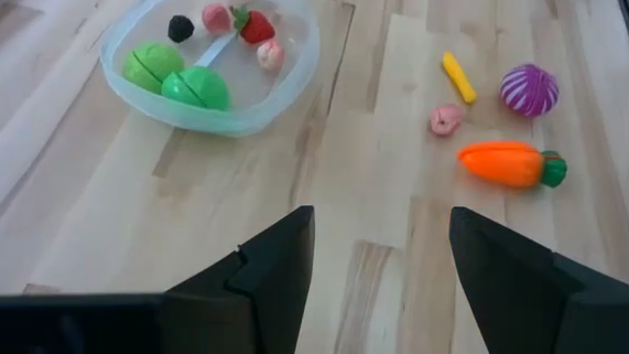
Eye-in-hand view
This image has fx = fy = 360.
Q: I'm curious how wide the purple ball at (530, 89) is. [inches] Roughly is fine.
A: 2 inches
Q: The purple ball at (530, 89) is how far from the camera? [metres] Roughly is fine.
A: 0.35 metres
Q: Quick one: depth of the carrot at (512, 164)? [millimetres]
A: 305 millimetres
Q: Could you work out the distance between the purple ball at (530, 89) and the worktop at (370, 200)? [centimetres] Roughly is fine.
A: 19 centimetres
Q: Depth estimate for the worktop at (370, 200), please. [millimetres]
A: 307 millimetres
